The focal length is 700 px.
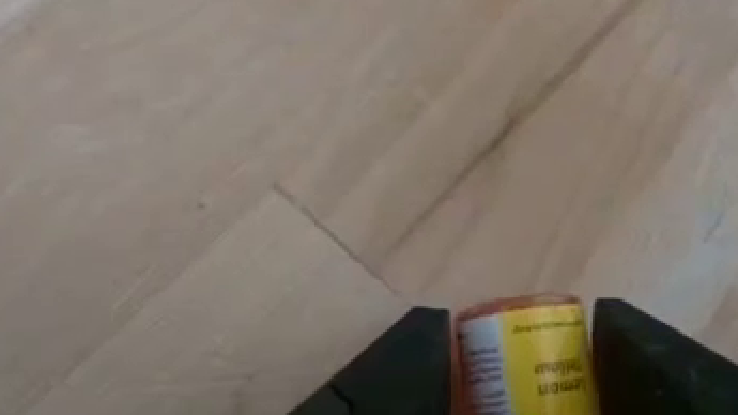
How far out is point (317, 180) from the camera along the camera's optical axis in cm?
8.5

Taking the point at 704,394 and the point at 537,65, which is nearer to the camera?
the point at 704,394

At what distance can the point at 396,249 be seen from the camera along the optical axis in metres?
0.085

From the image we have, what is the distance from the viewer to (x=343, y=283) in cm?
8.3

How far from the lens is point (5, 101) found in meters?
0.080

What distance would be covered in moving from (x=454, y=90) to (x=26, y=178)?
5.1 centimetres

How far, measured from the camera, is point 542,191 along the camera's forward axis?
9.0 cm

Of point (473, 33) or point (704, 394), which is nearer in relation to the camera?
point (704, 394)

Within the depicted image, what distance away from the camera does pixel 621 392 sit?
8.4 centimetres

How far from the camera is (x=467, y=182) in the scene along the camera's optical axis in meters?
0.088

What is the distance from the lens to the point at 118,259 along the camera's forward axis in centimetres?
7.9

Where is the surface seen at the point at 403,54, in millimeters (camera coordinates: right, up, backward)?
(5, 20, -90)

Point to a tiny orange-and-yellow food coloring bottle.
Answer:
(527, 396)

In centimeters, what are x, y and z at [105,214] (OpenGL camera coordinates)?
(-2.8, -0.1, -8.0)

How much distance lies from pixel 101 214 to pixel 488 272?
0.045 m

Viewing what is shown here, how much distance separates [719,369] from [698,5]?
57mm
